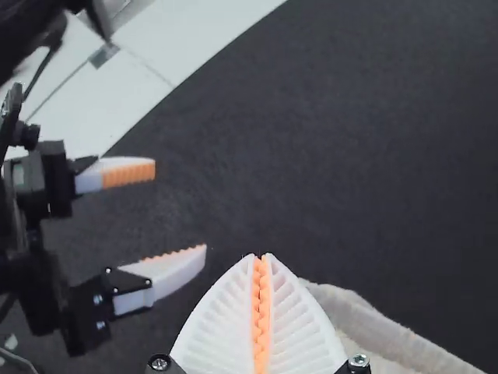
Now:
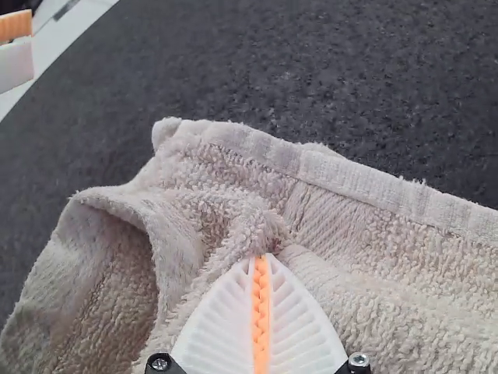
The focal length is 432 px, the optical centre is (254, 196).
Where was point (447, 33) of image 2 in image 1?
[430, 201]
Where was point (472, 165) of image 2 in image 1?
[427, 297]
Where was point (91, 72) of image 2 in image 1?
[167, 172]
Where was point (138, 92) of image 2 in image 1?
[220, 209]
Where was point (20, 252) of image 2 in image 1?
[136, 317]
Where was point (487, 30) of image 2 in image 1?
[456, 199]
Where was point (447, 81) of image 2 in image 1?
[423, 241]
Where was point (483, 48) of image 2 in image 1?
[450, 215]
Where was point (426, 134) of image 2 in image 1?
[405, 277]
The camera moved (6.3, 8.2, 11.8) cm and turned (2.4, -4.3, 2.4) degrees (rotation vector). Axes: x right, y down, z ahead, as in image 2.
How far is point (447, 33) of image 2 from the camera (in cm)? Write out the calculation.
In image 1: (430, 201)
Lens distortion: too large to triangulate
Depth ≈ 16.0 cm
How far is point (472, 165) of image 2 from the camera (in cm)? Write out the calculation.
In image 1: (427, 297)
Lens distortion: too large to triangulate
Depth ≈ 12.6 cm
